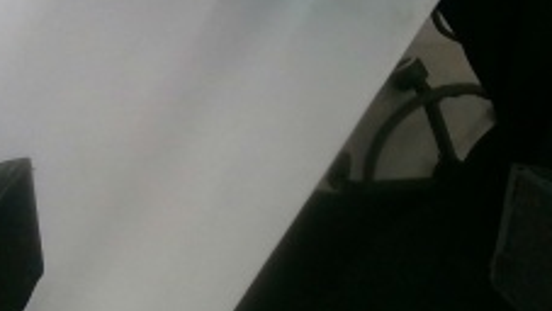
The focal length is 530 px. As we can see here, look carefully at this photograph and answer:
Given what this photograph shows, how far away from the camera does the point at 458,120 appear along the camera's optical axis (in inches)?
37.79

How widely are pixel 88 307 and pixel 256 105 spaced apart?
0.153 meters

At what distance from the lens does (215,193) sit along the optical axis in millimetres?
301

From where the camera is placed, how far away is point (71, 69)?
0.278m

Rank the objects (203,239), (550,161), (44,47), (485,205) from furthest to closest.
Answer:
(485,205) > (550,161) > (203,239) > (44,47)

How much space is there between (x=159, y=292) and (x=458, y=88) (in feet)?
2.460

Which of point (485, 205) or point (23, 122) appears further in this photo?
point (485, 205)

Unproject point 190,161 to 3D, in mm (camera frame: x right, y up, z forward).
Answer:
(-49, -3, 296)

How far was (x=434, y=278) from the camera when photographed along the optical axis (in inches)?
16.50

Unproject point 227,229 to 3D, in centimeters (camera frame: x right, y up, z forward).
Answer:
(-2.9, -4.3, 30.5)

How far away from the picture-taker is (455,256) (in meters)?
0.420

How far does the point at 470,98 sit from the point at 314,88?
0.730 metres

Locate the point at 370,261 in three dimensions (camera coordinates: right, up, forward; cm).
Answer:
(7.2, -8.3, 42.6)

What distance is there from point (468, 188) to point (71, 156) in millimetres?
319

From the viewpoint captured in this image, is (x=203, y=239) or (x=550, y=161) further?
(x=550, y=161)

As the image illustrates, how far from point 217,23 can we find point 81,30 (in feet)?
0.244

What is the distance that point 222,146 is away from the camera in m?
0.298

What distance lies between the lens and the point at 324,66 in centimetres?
30.1

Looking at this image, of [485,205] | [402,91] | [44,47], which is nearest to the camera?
[44,47]

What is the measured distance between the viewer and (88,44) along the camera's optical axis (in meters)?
0.277

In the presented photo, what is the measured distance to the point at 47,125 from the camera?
0.280 meters

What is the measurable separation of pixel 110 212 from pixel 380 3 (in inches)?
7.54

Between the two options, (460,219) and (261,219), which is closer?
(261,219)
